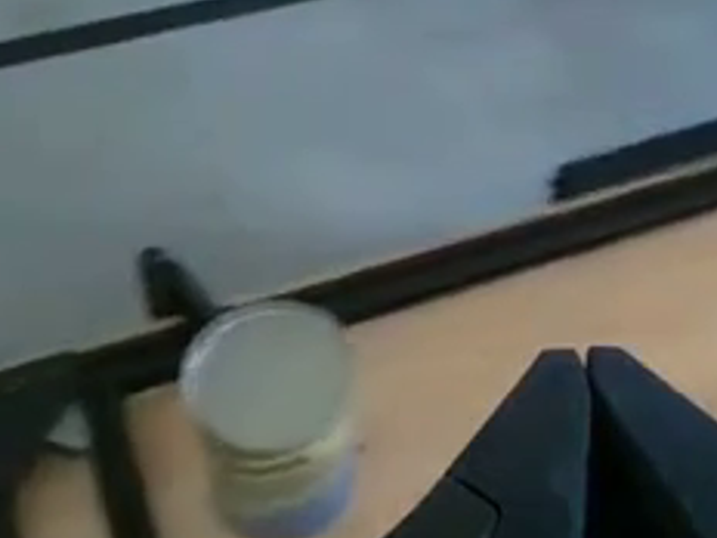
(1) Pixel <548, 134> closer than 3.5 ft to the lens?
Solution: No
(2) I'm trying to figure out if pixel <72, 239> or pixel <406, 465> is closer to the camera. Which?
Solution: pixel <406, 465>
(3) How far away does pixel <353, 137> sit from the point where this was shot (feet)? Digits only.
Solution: 5.7
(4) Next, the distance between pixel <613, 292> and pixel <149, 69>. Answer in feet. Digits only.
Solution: 4.6
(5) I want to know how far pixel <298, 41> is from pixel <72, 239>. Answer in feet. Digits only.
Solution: 1.9
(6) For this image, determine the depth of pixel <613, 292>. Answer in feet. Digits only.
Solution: 1.8
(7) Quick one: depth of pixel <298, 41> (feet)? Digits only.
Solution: 6.1
